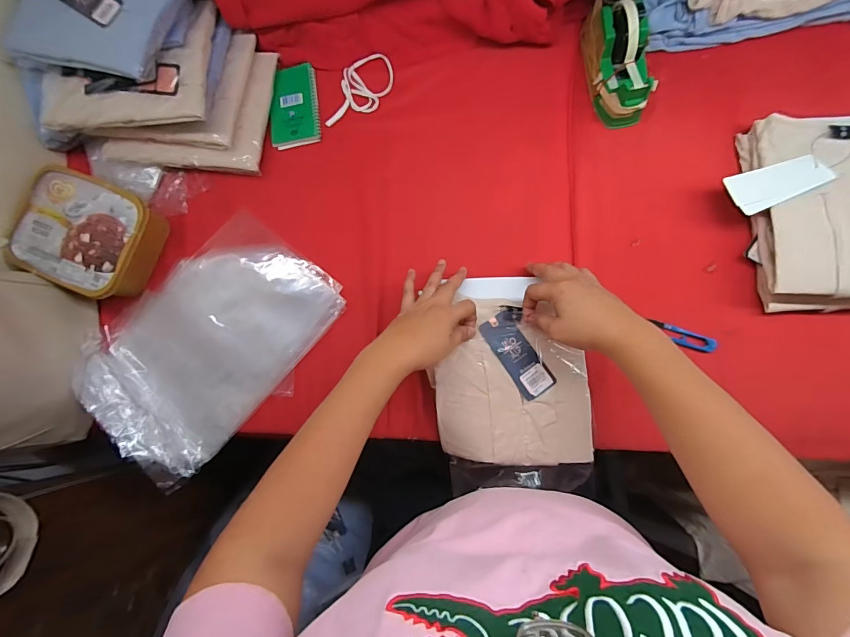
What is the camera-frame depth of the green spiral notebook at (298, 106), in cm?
66.4
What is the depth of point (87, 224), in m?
0.596
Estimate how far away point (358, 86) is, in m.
0.653
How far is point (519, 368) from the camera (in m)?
0.535
